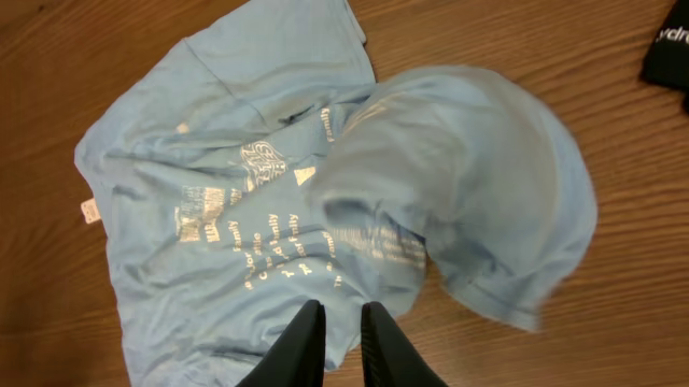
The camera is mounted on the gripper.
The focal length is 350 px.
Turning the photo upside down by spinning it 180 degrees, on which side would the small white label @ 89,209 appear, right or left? Right.
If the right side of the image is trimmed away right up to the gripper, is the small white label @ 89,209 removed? No.
